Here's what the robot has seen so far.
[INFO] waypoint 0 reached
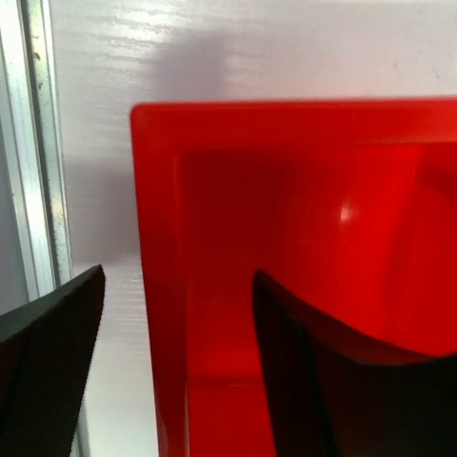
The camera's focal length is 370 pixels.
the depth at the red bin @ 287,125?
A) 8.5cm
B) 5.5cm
A) 8.5cm

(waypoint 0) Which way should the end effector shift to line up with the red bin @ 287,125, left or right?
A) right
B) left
A) right

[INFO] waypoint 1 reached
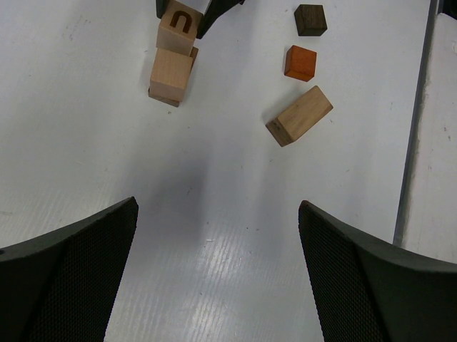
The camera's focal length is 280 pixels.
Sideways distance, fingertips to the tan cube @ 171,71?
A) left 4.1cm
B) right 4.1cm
A) left 4.1cm

